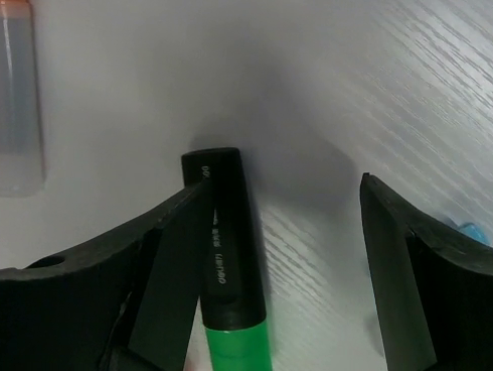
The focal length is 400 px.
Q: lateral offset of the spot seen at (x=6, y=89) from the end effector's fingertips. I need it in cm. No need to be exact. -> 11 cm to the left
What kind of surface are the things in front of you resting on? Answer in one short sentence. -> They are resting on a smooth, greyish surface with a slight sheen.
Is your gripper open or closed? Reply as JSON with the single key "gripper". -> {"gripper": "open"}
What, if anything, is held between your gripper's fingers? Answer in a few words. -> Nothing is held
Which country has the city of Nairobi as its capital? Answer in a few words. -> Kenya
